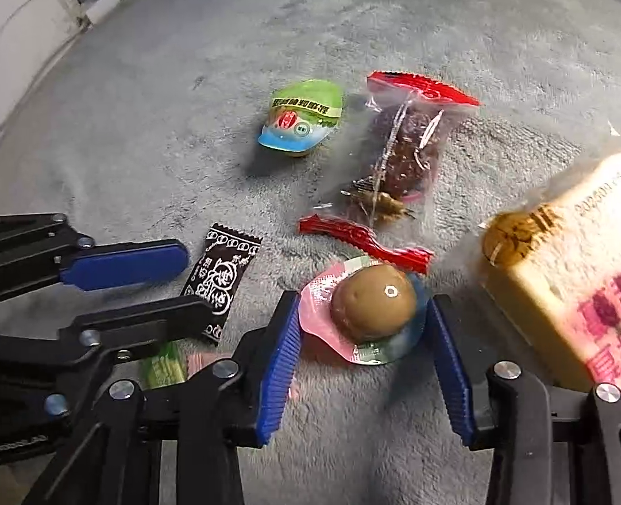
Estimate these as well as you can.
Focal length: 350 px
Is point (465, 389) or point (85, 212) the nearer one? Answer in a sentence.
That's point (465, 389).
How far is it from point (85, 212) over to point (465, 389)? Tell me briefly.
Best guess: 24.1 centimeters.
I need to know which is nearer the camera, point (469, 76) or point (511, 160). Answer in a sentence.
Point (511, 160) is closest.
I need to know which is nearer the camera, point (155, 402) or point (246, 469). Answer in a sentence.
I'd say point (155, 402).
